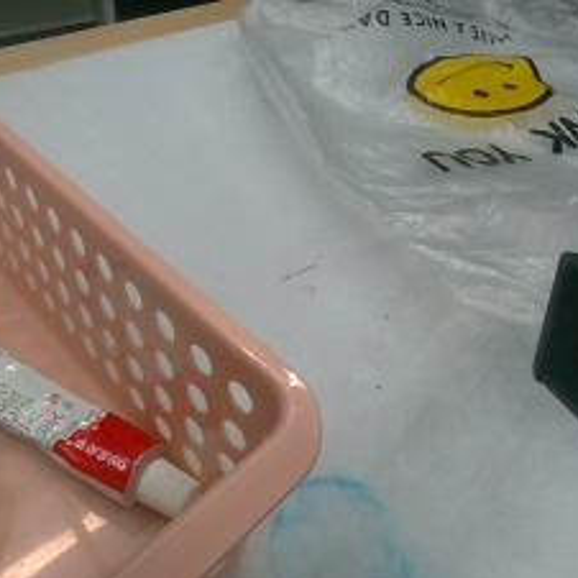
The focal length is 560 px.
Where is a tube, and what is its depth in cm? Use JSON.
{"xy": [101, 448], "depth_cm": 17.8}
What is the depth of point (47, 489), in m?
0.184
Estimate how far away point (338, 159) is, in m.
0.344
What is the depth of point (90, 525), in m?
0.176
